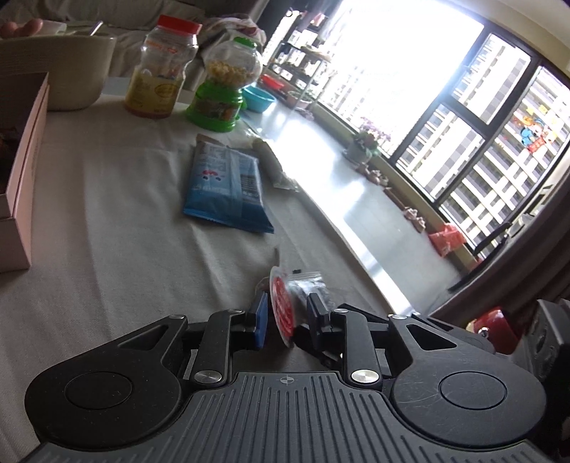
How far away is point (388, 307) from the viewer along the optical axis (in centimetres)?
28.2

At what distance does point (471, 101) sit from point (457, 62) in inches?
17.30

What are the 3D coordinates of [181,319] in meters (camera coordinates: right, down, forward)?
(-0.039, 0.032, 0.091)

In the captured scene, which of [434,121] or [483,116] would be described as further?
[434,121]

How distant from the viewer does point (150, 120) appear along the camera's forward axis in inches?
12.30

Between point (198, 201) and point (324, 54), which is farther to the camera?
point (324, 54)

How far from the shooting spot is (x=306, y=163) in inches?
75.31

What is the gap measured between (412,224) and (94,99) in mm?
2405

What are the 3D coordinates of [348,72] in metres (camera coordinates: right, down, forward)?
(0.725, -1.854, 2.599)

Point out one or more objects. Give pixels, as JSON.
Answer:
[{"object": "round red-lidded jelly cup", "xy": [280, 306]}]

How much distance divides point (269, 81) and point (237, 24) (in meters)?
2.117

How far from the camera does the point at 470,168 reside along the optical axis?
2.008 m

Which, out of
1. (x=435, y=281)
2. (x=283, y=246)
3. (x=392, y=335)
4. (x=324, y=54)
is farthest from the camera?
(x=324, y=54)

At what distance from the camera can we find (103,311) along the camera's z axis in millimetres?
137

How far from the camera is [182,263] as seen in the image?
19.8cm

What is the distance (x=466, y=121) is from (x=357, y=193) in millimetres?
1395

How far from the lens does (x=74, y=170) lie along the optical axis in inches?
7.50

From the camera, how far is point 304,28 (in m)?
2.333
